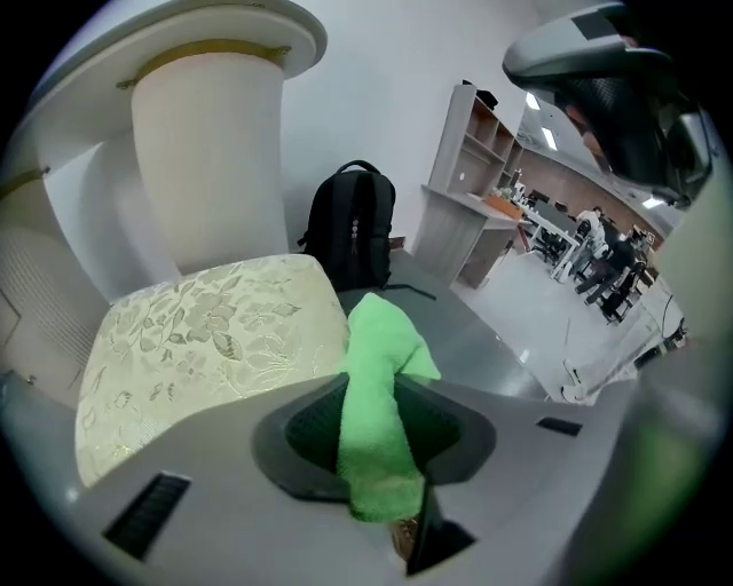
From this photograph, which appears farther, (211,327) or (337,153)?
(337,153)

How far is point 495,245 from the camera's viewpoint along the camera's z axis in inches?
46.27

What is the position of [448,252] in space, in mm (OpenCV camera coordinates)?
(464, -223, 934)

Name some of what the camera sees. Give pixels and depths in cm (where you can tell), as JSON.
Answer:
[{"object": "cloth", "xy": [384, 339], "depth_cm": 12.0}, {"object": "black backpack", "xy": [353, 235]}, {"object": "seat", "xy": [206, 332]}, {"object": "white pedestal", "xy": [206, 160]}]

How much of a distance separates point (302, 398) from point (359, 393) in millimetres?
38

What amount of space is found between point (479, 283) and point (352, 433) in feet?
5.47

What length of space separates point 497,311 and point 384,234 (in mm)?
1293

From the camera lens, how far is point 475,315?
0.78m

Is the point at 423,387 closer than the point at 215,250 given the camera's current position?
Yes

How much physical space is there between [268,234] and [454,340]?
731 millimetres

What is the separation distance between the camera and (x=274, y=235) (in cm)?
32.8

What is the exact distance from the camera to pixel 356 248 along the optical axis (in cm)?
71.6

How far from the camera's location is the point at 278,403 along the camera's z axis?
0.07m

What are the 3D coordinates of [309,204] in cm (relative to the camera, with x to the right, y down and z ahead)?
(-24.4, -36.4, 66.0)

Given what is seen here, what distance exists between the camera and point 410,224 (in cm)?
104.4

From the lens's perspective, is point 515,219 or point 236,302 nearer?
point 236,302

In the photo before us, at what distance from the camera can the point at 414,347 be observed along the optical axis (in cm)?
11.9

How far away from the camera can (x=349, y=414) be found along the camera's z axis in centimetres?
9.3
